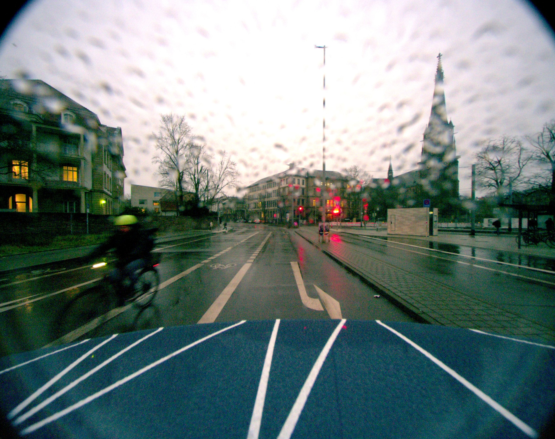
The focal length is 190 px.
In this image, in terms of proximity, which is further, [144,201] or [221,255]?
[144,201]

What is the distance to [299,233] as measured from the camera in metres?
21.2

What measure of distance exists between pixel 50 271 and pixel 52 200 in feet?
106

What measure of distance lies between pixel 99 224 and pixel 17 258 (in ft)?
52.7

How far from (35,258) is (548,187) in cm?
7517

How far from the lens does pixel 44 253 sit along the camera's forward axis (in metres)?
9.80

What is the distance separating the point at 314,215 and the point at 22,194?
66.2 meters

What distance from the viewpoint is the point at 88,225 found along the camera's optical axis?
70.0 feet

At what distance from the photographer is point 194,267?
24.1 feet

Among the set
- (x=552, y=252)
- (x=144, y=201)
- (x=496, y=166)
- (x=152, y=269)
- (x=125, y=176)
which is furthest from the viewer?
(x=144, y=201)

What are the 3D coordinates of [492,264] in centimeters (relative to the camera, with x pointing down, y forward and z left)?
(166, 762, -837)

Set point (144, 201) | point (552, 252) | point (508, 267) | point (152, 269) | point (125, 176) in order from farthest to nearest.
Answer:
point (144, 201) → point (125, 176) → point (552, 252) → point (508, 267) → point (152, 269)

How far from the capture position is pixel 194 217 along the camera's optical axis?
3286 centimetres

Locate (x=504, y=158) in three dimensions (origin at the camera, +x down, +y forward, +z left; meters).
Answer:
(-14.60, 44.84, -52.03)

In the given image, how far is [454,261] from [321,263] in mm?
5740

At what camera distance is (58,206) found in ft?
94.2

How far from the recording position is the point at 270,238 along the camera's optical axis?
1865cm

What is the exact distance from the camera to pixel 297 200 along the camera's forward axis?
7944 cm

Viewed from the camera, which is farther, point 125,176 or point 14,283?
point 125,176

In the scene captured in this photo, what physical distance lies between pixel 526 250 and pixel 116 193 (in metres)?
57.2

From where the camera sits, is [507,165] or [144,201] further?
[144,201]

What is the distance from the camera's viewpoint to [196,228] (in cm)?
3334

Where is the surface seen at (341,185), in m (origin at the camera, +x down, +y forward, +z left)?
(-13.87, 74.22, -24.05)
